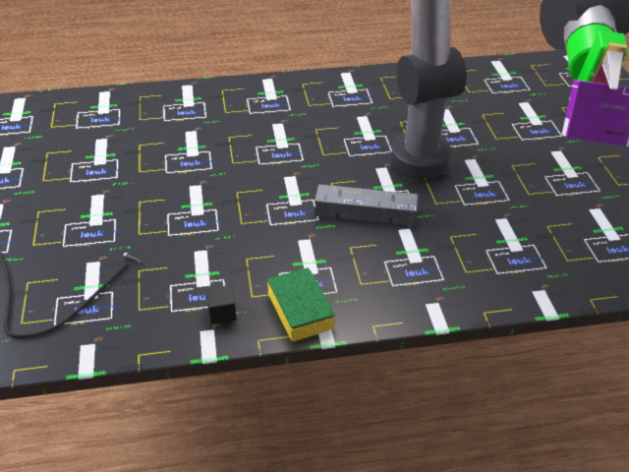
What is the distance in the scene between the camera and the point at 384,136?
155.3 cm

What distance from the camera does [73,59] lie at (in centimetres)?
298.6

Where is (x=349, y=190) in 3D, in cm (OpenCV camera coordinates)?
(6.3, -8.2, 136.6)

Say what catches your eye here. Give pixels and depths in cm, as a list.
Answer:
- sponge (301, 304): 116.4 cm
- block (221, 304): 115.6 cm

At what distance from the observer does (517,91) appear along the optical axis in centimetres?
168.1

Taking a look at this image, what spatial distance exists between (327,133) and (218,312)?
0.541 meters

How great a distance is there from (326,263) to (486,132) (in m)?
0.509

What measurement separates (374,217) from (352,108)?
0.366 meters

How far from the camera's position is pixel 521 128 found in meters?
1.578

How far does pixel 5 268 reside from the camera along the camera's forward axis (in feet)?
4.116

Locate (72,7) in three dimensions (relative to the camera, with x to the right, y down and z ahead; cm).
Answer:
(-105.4, -99.4, 331.4)

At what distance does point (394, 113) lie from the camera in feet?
5.295

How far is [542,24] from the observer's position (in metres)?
1.106

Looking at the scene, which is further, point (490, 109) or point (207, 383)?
point (207, 383)

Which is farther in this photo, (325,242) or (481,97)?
(481,97)

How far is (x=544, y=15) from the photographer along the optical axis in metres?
1.094

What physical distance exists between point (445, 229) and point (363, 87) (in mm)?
486

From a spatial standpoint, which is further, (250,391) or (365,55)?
(365,55)
